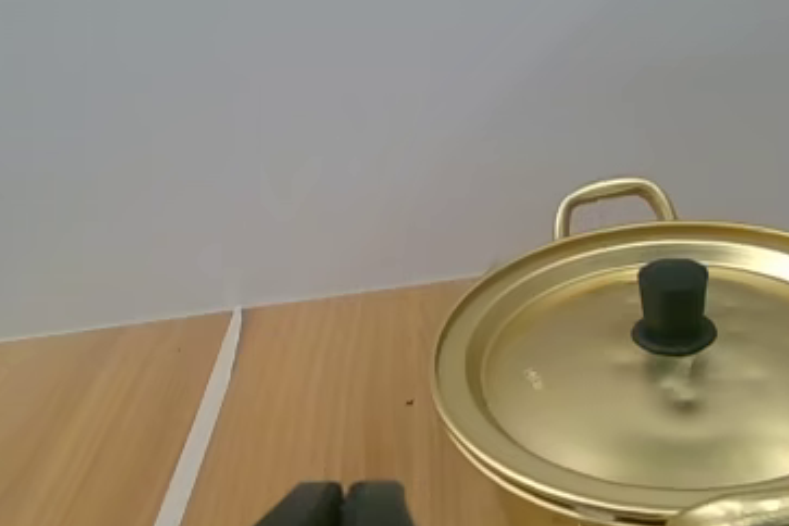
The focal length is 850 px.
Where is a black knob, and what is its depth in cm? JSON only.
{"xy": [674, 327], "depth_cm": 28.1}
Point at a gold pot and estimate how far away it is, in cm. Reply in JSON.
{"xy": [694, 403], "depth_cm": 26.3}
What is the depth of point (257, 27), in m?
0.435
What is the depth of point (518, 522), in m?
0.285
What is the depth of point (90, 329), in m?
0.530
